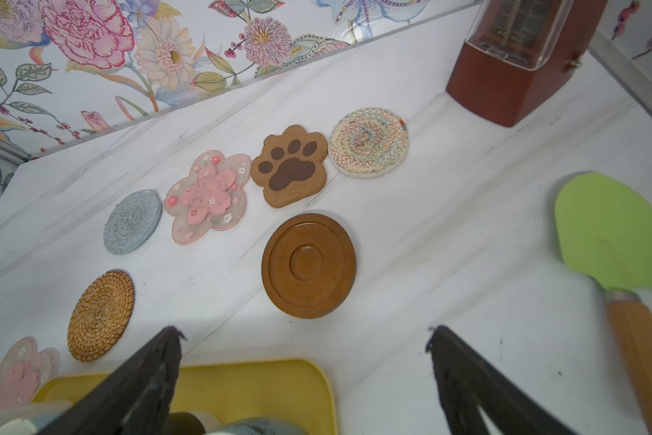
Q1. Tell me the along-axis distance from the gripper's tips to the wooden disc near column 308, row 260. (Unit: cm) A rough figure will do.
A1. It's 17 cm.

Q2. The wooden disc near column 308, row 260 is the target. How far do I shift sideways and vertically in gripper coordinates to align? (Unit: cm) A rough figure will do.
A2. Go 1 cm right and 10 cm down.

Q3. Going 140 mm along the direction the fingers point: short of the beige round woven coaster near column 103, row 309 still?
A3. yep

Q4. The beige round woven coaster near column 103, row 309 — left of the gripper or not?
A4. yep

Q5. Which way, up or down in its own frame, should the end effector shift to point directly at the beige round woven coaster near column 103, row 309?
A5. Move the gripper down.

